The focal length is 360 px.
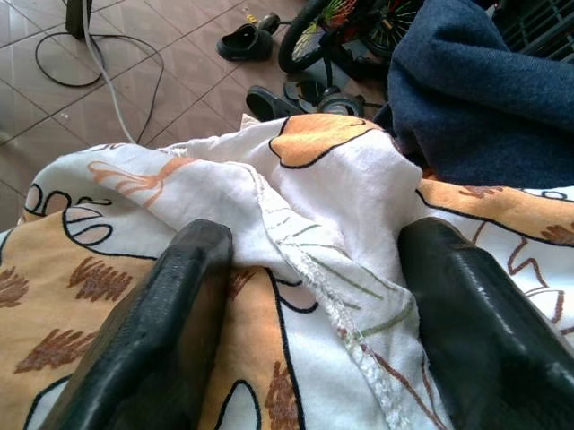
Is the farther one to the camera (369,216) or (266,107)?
(266,107)

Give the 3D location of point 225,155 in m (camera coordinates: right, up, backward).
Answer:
(-0.024, 0.021, -0.139)

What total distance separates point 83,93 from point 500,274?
983mm

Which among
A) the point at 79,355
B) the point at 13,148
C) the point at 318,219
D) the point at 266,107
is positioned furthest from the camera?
the point at 266,107

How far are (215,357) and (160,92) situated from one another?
1.000m

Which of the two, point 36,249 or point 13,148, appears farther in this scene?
point 13,148

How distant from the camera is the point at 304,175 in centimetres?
10.8

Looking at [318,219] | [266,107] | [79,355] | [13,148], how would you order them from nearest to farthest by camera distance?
[79,355] < [318,219] < [13,148] < [266,107]

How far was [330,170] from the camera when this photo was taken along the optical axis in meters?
0.100

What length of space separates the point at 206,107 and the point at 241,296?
1.011 metres

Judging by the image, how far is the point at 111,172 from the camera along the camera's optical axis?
0.391 feet

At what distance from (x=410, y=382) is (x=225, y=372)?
3.9cm

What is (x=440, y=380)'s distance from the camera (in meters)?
0.071

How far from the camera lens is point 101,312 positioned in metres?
0.090

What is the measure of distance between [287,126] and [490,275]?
0.085 m

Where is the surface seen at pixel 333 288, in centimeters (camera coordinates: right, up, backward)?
(1.0, -1.7, -8.0)

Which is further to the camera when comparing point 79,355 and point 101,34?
point 101,34

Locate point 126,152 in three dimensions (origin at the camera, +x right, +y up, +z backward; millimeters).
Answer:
(-58, 21, -131)

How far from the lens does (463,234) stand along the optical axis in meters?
0.096

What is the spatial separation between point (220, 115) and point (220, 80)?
14.0 centimetres

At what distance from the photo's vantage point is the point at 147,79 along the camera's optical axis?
0.961 meters

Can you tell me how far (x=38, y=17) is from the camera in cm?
87.5

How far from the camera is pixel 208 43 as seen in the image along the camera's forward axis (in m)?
1.149
